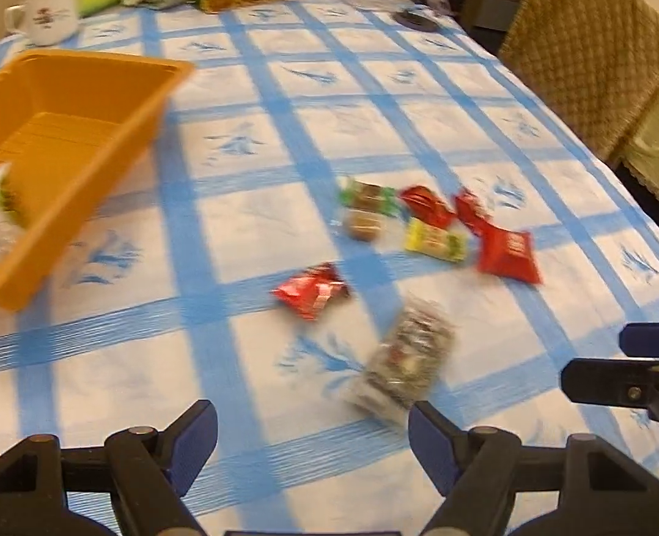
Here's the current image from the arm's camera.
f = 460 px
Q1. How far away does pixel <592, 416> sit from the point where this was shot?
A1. 27.6 cm

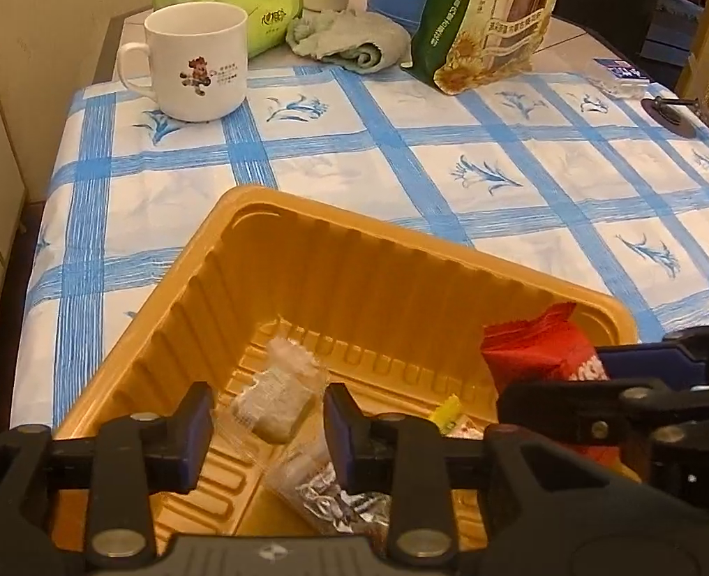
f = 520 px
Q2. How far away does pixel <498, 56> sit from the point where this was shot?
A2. 49.1 cm

